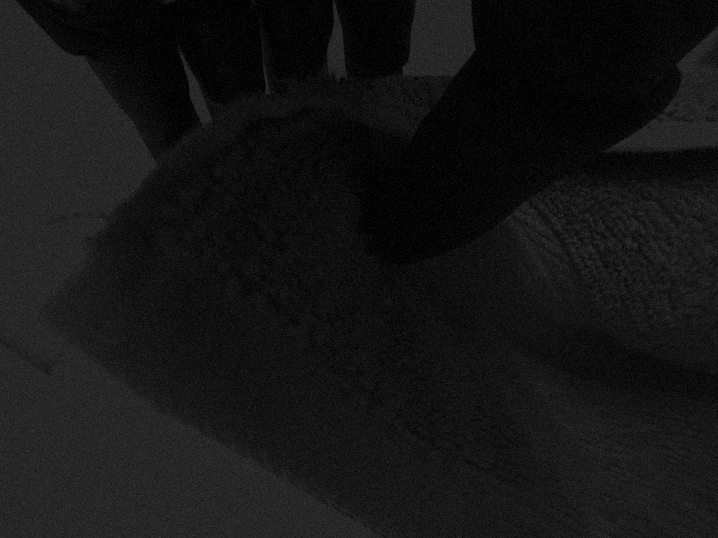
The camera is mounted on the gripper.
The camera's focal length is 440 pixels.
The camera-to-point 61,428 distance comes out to 0.47 metres.
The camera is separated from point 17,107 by 0.50 metres.
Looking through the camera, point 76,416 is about 0.47 metres away.
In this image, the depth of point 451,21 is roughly 0.73 metres.
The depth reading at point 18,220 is 0.54 metres.
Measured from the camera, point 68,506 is 0.37 metres away.
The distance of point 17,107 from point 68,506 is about 0.44 metres.
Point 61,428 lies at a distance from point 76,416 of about 0.02 metres.
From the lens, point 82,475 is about 0.39 metres away.
